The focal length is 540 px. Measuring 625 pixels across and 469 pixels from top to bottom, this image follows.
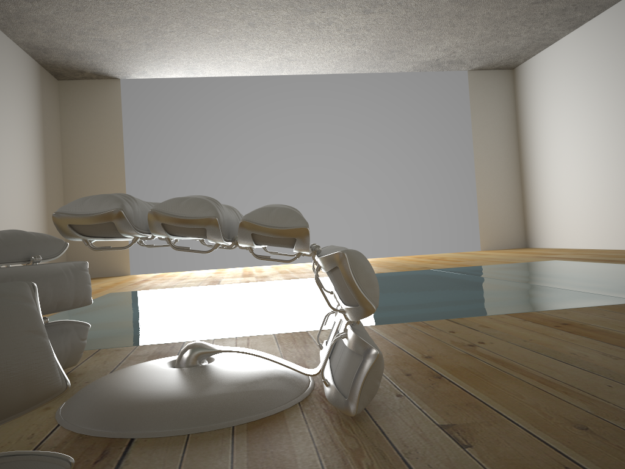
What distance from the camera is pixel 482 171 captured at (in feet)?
24.0

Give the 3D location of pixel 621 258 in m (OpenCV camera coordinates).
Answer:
(2.47, 0.32, 4.32)

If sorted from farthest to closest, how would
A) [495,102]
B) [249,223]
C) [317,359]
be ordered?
1. [495,102]
2. [317,359]
3. [249,223]

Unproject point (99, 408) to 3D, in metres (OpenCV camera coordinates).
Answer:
(-0.40, 0.36, 1.02)

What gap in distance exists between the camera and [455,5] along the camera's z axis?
17.0 ft

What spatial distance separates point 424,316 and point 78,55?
5281 millimetres

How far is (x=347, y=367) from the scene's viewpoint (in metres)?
0.98

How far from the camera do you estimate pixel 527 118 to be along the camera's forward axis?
7151mm

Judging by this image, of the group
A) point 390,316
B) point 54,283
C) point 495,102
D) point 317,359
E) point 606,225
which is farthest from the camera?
point 495,102

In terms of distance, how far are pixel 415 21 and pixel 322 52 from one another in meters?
1.20

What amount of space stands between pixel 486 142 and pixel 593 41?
6.27 feet

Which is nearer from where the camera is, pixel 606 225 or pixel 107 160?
pixel 606 225

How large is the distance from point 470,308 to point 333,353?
46.6 inches

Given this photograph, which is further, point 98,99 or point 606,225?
point 98,99

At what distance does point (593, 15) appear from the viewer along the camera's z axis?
565 cm

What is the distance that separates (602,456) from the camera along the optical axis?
746 millimetres

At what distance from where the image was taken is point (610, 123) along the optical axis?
18.2ft

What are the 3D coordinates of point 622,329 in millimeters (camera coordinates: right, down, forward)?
(907, 325, 1584)

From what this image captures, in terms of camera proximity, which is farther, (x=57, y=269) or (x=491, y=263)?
(x=491, y=263)

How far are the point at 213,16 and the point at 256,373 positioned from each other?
4.59 meters

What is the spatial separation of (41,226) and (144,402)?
550cm

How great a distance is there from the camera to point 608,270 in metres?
3.42

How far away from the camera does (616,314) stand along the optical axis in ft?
6.00
